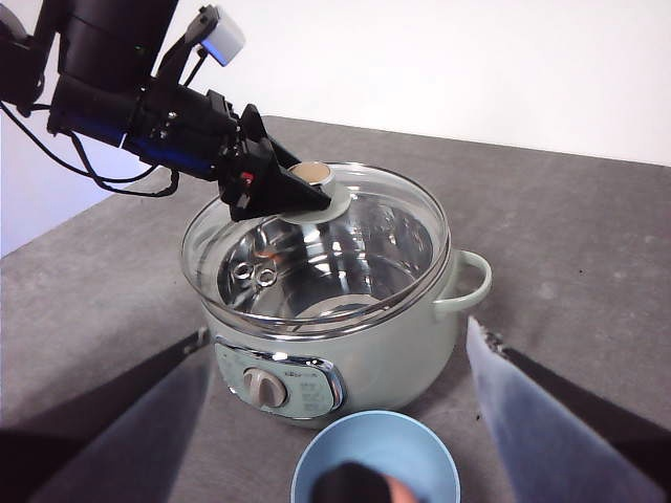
the point at column 625, row 473 camera depth:
7.3 centimeters
the point at column 590, row 373 vs the plate @ column 314, row 467 nearer camera:
the plate @ column 314, row 467
the point at column 578, row 371/the steamer @ column 389, row 345 farther from lens:
the point at column 578, row 371
Distance (the plate @ column 314, row 467, the steamer @ column 389, row 345):
11.2 centimeters
the point at column 372, row 343 camera distance:
36.1 centimeters
